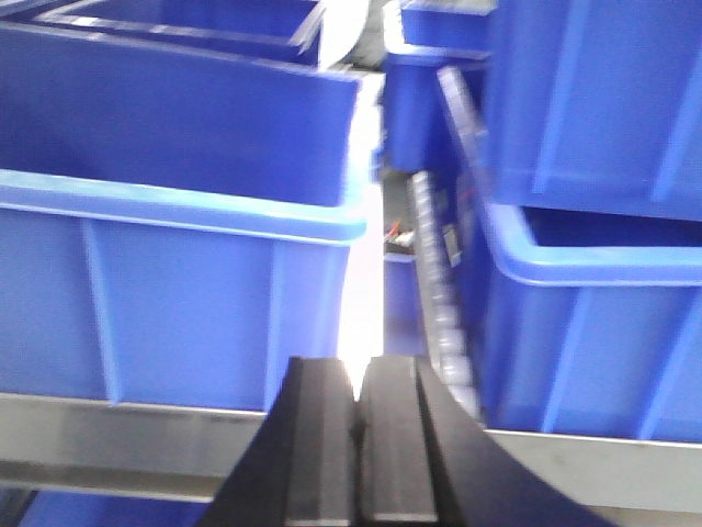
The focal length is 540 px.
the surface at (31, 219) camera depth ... 29 cm.
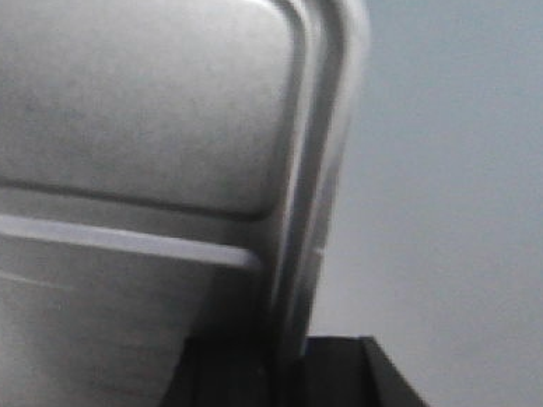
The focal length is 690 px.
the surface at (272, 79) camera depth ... 10 cm.
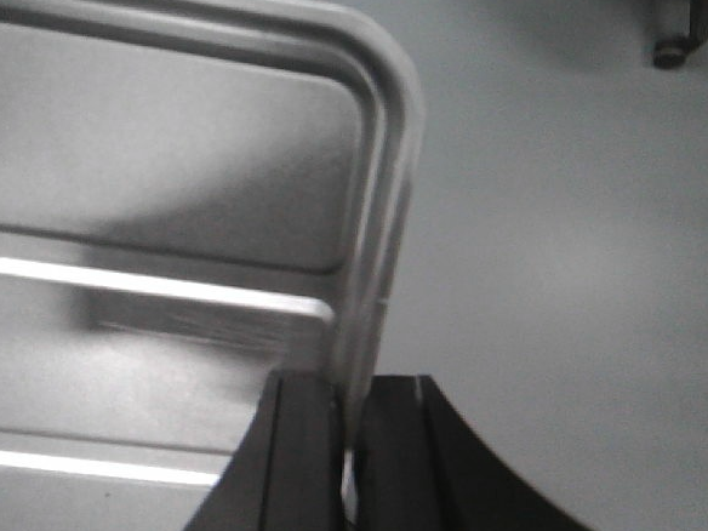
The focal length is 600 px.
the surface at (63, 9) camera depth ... 10 cm.
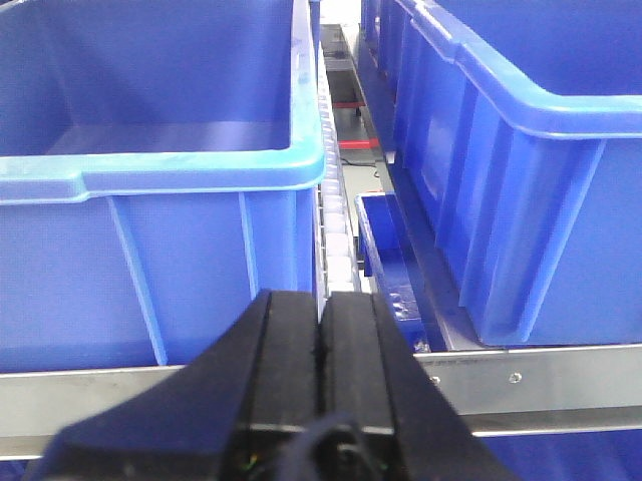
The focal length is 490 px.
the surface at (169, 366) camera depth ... 33 cm.
